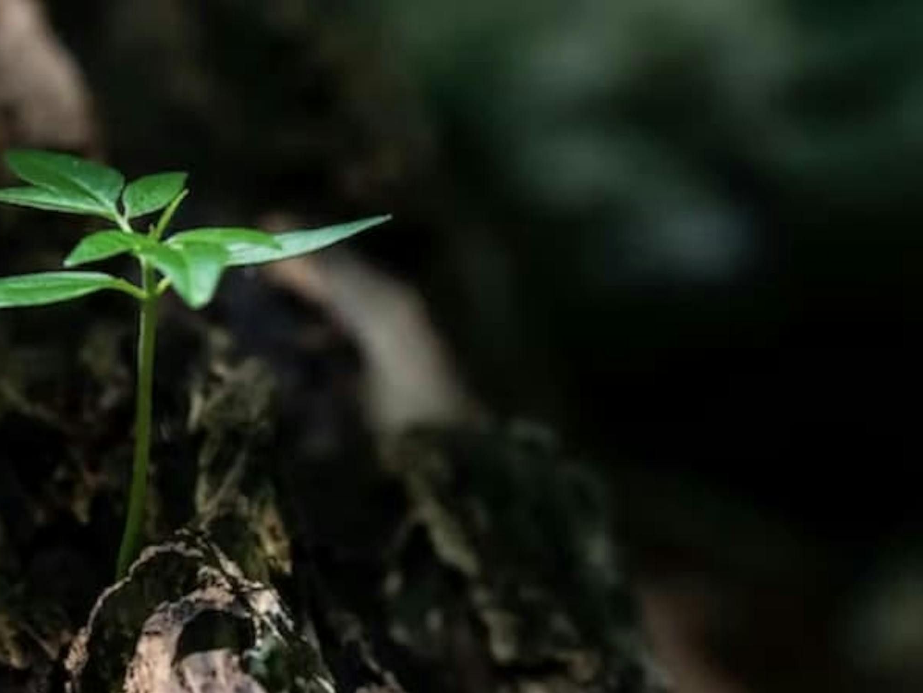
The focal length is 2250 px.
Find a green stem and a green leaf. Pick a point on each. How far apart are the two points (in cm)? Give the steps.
Green stem: at (140, 423), depth: about 35.8 cm
Green leaf: at (14, 291), depth: about 33.1 cm
Offset in the image plane: about 2.6 cm
Depth offset = 35.8 - 33.1 = 2.7 cm
Distance = sqrt(offset in the image plane^2 + depth offset^2) = sqrt(2.6^2 + 2.7^2) = 3.7 cm
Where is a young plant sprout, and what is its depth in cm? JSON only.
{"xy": [150, 250], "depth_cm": 32.3}
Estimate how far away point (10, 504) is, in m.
0.437
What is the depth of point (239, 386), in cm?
44.2
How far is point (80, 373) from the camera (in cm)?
46.0
